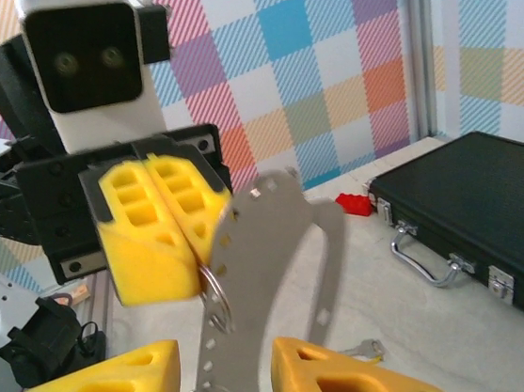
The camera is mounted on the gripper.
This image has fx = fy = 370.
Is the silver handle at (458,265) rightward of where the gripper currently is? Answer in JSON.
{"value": true}

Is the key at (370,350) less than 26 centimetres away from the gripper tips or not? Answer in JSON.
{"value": false}

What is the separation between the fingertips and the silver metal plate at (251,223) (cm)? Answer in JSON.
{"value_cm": 4.8}

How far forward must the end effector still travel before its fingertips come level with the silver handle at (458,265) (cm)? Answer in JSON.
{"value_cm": 30.0}

